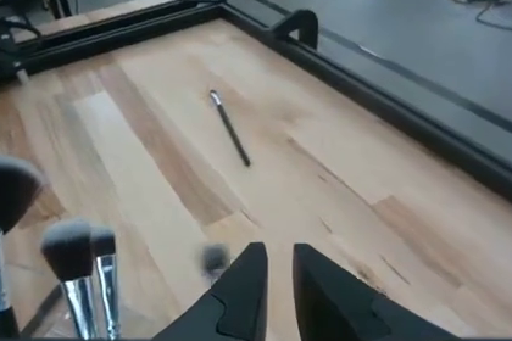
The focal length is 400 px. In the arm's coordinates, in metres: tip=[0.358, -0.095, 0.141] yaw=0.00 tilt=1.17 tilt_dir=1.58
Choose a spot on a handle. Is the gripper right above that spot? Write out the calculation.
Handle: pixel (3, 322)
Spot straight below the gripper: below the picture
Offset right in the picture ~ -0.137 m
Offset up in the picture ~ 0.033 m
Picture right, in the arm's axes = (cos(yaw), sin(yaw)) = (cos(0.00), sin(0.00)) = (1.000, 0.000)
Picture up, in the arm's axes = (-sin(yaw), cos(yaw)) = (0.000, 1.000)
Move = offset right * picture right + offset up * picture up = -0.137 * (1.000, 0.000) + 0.033 * (0.000, 1.000) = (-0.137, 0.033) m
New position = tip + move = (0.358, -0.095) + (-0.137, 0.033) = (0.221, -0.062) m
Distance to move = sqrt((-0.137)**2 + 0.033**2) = 0.141 m
Lined up (within 0.02 m)? 0.141 >= 0.02, so no
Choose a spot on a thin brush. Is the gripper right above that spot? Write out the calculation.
Thin brush: pixel (65, 246)
Spot straight below the gripper: below the picture
Offset right in the picture ~ -0.093 m
Offset up in the picture ~ 0.046 m
Picture right, in the arm's axes = (cos(yaw), sin(yaw)) = (cos(0.00), sin(0.00)) = (1.000, 0.000)
Picture up, in the arm's axes = (-sin(yaw), cos(yaw)) = (0.000, 1.000)
Move = offset right * picture right + offset up * picture up = -0.093 * (1.000, 0.000) + 0.046 * (0.000, 1.000) = (-0.093, 0.046) m
New position = tip + move = (0.358, -0.095) + (-0.093, 0.046) = (0.265, -0.049) m
Distance to move = sqrt((-0.093)**2 + 0.046**2) = 0.104 m
Lined up (within 0.02 m)? 0.104 >= 0.02, so no
